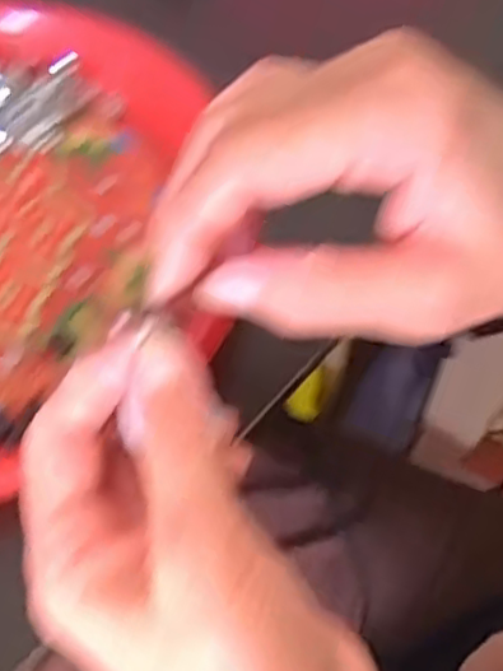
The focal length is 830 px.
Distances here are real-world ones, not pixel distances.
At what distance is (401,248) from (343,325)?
24mm

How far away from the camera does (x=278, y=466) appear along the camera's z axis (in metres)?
0.45

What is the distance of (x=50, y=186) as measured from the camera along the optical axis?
1.198ft

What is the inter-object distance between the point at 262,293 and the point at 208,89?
0.599 feet

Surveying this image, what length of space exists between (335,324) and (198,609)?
0.08 metres

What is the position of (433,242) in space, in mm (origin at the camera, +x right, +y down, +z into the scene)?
(45, -23, 214)

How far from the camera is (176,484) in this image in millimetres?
203

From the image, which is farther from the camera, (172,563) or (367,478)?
(367,478)

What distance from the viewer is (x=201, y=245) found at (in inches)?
8.37

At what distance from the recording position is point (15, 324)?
0.33 meters

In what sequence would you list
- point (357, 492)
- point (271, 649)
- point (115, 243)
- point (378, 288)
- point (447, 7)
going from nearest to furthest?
1. point (271, 649)
2. point (378, 288)
3. point (115, 243)
4. point (357, 492)
5. point (447, 7)

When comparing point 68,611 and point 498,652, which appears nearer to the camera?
point 68,611

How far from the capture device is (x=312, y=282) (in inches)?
8.54

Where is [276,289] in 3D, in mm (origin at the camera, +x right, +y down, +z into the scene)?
(6, -12, 219)

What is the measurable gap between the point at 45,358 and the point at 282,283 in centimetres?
14.0

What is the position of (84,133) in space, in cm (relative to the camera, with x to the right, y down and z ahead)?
(-7.9, -9.5, 38.3)

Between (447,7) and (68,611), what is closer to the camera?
(68,611)

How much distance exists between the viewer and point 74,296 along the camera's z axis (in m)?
0.34

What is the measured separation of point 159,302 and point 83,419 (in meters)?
0.04

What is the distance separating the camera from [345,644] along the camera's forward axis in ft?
0.72

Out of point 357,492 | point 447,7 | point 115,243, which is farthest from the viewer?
point 447,7

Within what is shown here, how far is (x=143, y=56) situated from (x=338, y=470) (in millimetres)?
239

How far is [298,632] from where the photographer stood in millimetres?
200
